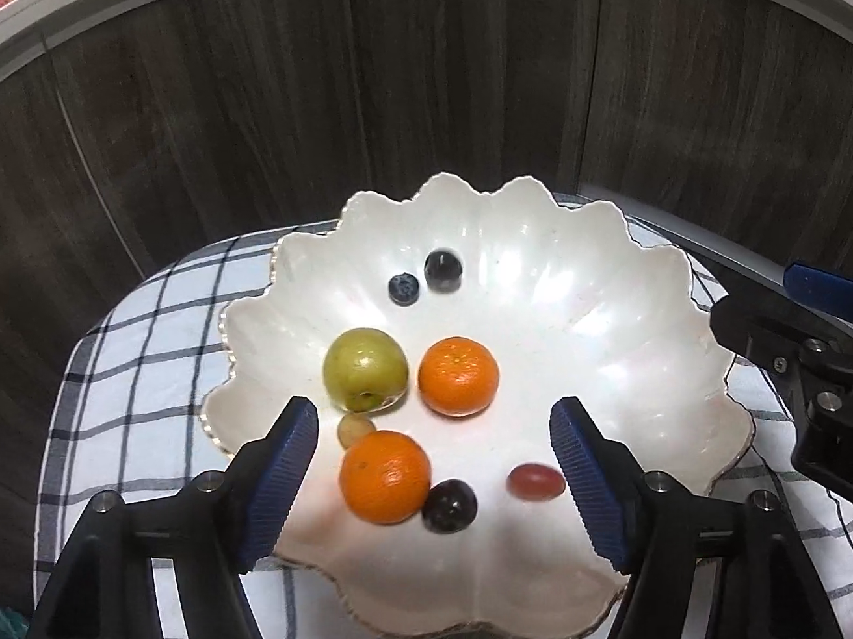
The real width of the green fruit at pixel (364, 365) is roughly 4.6 cm.
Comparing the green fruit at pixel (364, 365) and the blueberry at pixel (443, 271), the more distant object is the blueberry.
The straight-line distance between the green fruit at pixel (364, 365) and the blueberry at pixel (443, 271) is 10.7 cm.
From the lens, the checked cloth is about 25.1 cm away.
